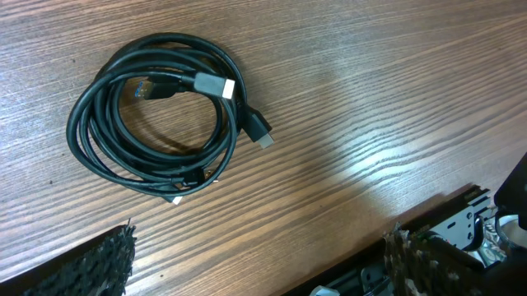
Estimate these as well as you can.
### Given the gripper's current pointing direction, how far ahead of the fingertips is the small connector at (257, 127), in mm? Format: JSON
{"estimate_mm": 143}

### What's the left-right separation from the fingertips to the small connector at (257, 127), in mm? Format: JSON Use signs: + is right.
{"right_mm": -5}

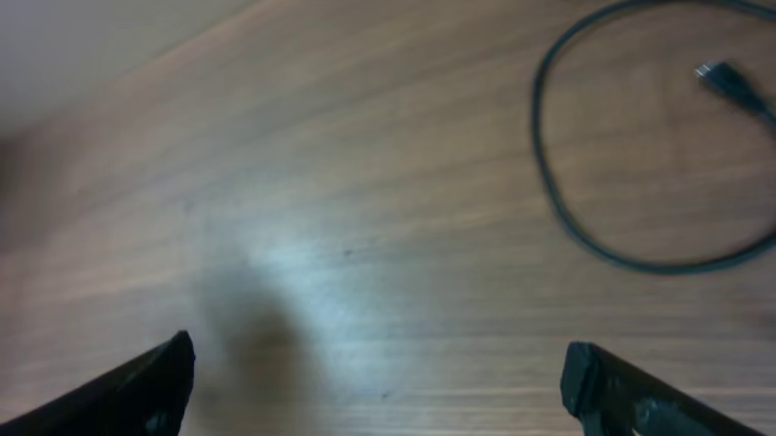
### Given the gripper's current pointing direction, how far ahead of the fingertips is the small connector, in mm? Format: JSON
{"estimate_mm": 202}

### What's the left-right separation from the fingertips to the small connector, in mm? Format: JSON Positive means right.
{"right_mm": 221}

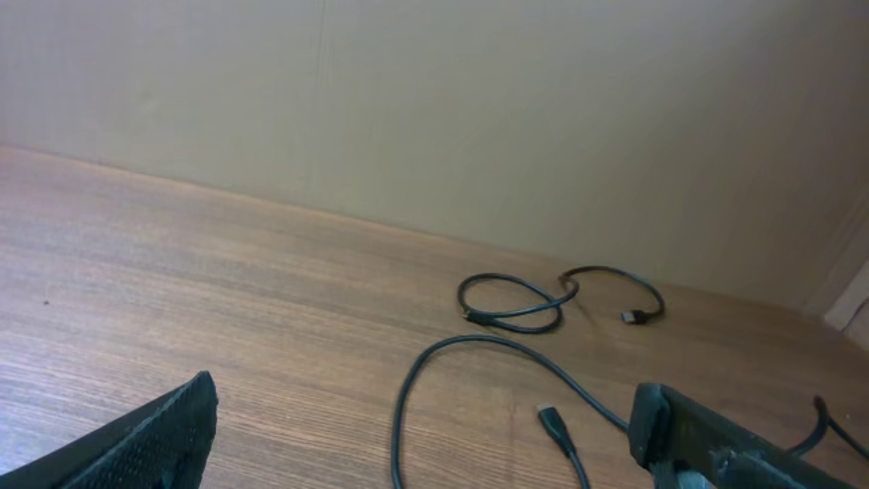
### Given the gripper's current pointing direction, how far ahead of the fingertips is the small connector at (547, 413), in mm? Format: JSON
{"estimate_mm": 191}

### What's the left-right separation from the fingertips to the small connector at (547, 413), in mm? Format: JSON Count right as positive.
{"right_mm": 93}

